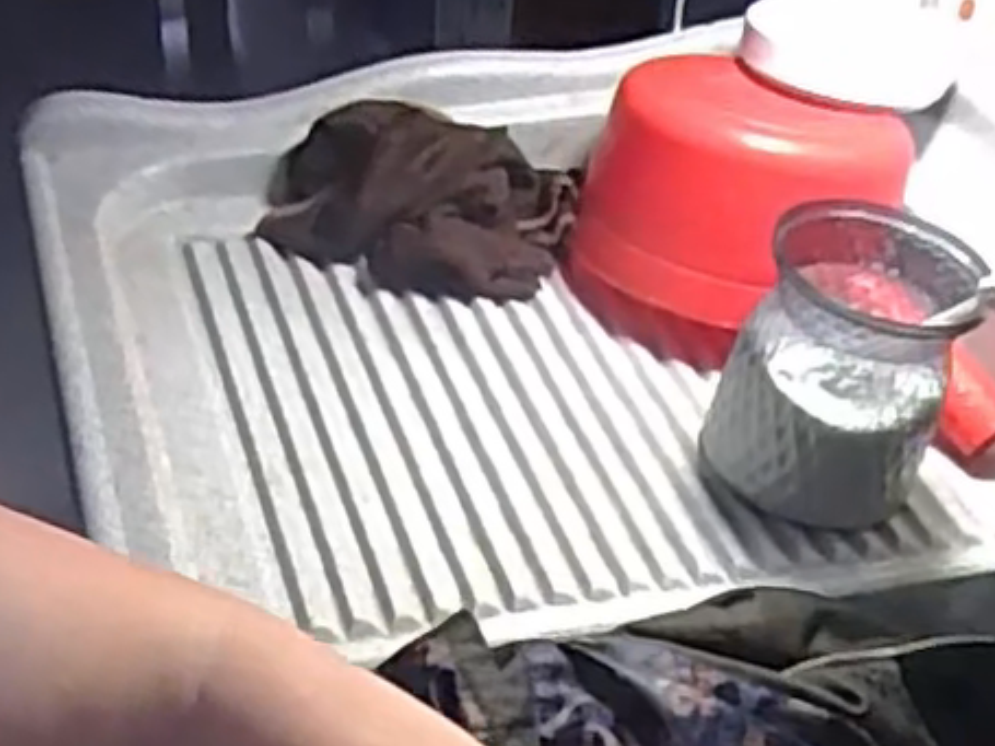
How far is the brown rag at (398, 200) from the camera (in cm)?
77.0
